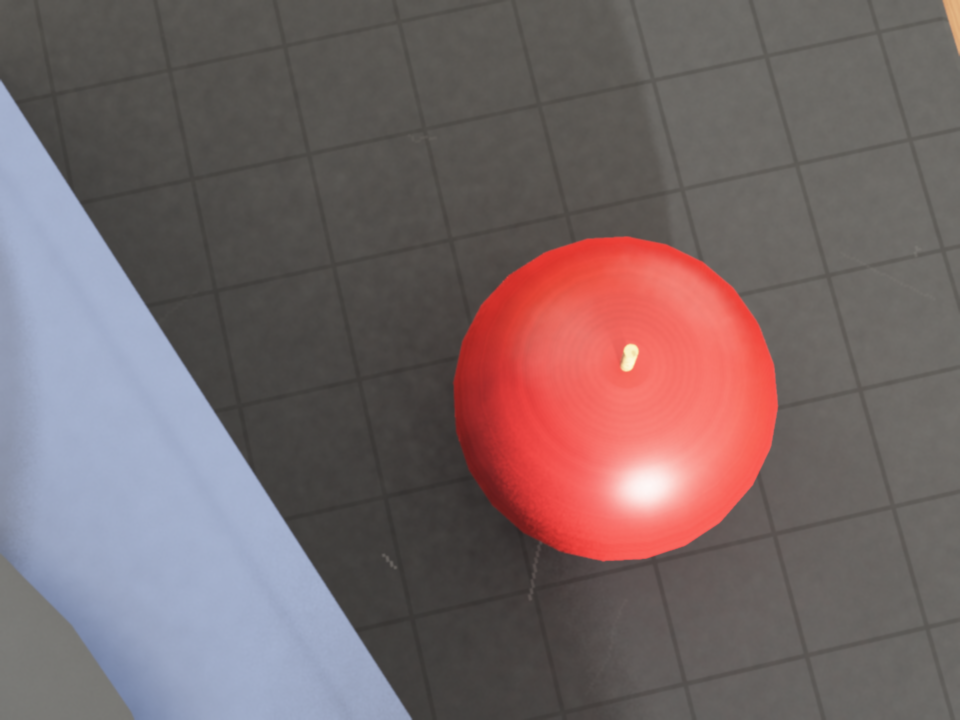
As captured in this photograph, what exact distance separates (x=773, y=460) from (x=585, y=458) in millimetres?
70

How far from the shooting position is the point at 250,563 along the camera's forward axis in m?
0.26

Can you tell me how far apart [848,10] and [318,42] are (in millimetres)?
118

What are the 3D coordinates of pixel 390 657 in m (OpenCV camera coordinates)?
(-0.018, 0.061, 0.406)

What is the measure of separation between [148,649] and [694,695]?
0.18 m

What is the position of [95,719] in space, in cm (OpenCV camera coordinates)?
(-4.5, 4.2, 23.3)

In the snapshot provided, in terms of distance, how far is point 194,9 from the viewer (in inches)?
17.25

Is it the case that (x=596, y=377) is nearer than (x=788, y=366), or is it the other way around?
(x=596, y=377)

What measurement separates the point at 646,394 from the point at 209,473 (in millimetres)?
120

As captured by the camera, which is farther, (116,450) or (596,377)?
(596,377)

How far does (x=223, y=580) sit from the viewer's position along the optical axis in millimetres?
257

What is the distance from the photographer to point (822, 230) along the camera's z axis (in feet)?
1.41

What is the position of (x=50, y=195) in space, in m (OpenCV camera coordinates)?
(-0.058, -0.022, 0.268)

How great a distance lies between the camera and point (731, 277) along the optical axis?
42.6cm

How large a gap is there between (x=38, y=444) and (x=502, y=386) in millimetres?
124

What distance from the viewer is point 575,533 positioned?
0.37 m

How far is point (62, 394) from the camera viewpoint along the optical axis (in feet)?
0.86

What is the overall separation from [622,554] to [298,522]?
0.07 meters

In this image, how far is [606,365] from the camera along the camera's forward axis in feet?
1.18

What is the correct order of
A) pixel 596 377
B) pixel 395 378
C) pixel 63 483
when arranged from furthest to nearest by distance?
pixel 395 378 → pixel 596 377 → pixel 63 483

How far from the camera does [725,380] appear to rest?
365 mm

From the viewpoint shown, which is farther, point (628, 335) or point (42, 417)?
point (628, 335)

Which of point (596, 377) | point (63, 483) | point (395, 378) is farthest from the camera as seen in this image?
point (395, 378)
